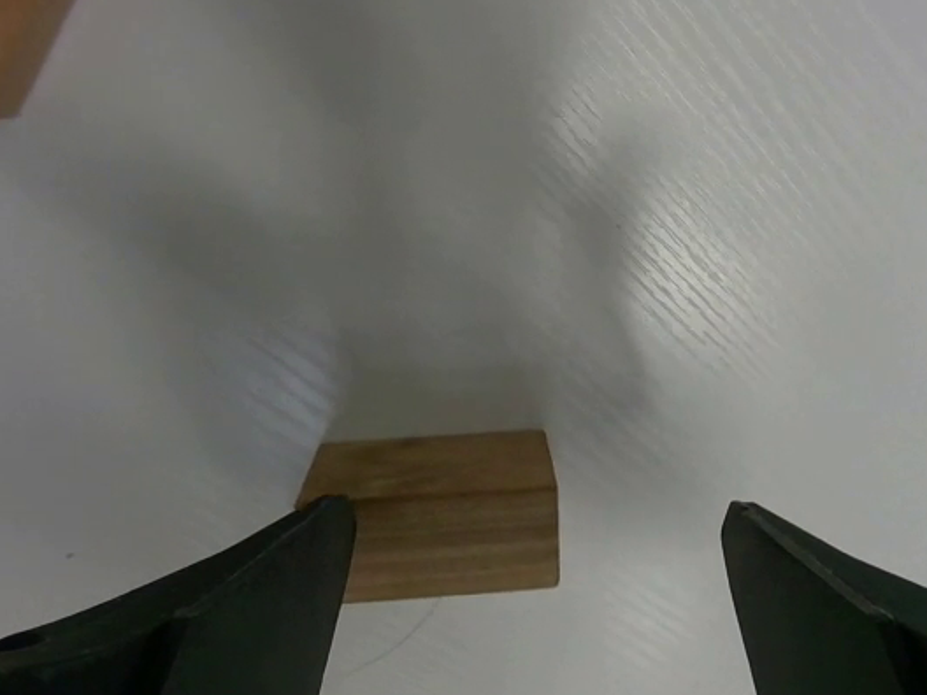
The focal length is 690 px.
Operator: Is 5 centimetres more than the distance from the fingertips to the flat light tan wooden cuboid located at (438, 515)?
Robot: Yes
